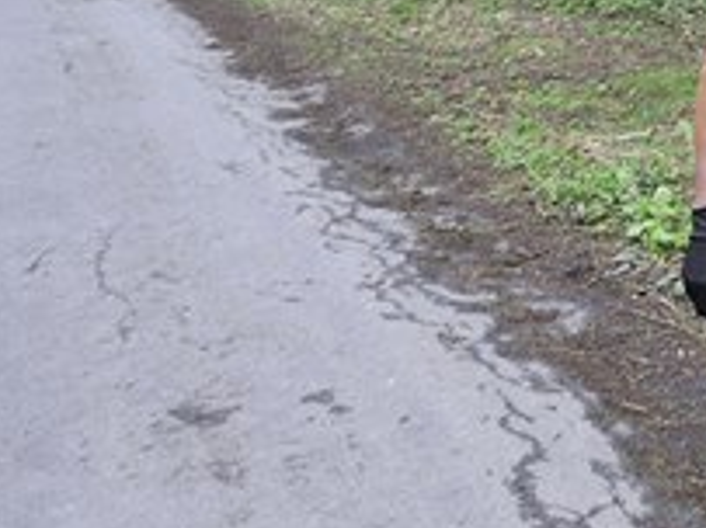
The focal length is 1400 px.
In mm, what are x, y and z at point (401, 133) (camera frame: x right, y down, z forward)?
(307, -801, 8641)

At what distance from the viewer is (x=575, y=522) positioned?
12.2 ft

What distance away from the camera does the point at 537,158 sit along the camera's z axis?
7.53 meters

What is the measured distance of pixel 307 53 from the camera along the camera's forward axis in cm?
1165

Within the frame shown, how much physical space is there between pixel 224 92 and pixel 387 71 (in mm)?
1190

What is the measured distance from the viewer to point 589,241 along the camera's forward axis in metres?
6.18

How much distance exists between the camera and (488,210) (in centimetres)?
688

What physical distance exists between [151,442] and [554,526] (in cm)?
138

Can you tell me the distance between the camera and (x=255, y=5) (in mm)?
15078

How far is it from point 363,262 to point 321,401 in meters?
1.55

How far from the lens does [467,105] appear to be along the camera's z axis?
9.06 meters

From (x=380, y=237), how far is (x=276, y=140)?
2.30m

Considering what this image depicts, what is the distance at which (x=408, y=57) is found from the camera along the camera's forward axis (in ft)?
35.9

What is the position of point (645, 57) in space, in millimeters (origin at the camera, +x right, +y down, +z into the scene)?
(2119, -1513, 9975)

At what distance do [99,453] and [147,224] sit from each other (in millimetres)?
2676

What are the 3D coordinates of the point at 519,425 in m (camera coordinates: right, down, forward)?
(0.52, 0.51, 4.38)

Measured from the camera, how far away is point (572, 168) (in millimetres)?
7223
